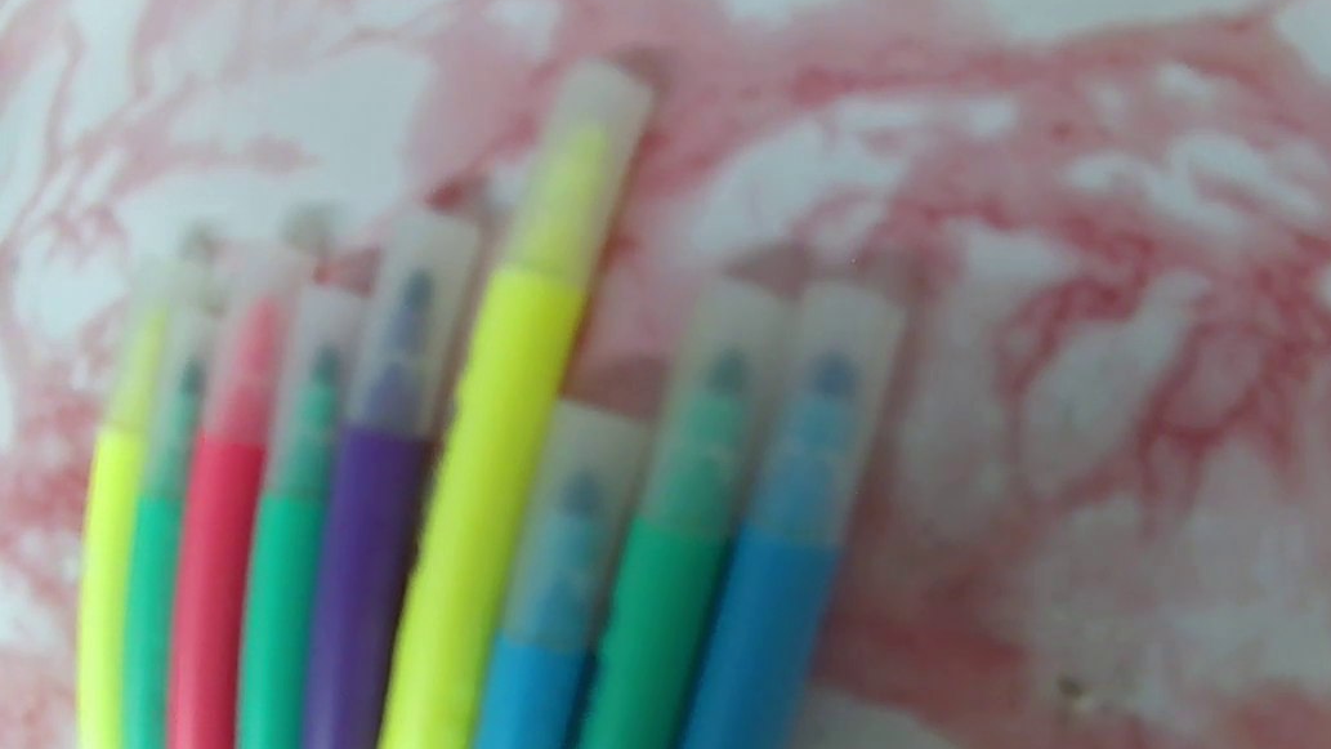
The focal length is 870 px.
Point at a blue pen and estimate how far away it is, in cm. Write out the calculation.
Position in the image: (753, 678)
Endpoints: (703, 658), (804, 686)
Span in the image = √((804 - 703)² + (686 - 658)²) = 105 px
True span ≈ 1.5 cm
Depth = focal length · true span / span in the image = 870 · 1.5 / 105 = 12.4 cm
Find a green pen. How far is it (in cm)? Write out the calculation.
Position in the image: (724, 380)
Endpoints: (614, 586), (711, 612)
Span in the image = √((711 - 614)² + (612 - 586)²) = 100 px
True span ≈ 1.4 cm
Depth = focal length · true span / span in the image = 870 · 1.4 / 100 = 12.2 cm
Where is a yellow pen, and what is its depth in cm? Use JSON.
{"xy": [530, 316], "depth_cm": 12.2}
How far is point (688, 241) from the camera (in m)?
0.132
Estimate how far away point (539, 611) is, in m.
0.122
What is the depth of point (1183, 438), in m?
0.124
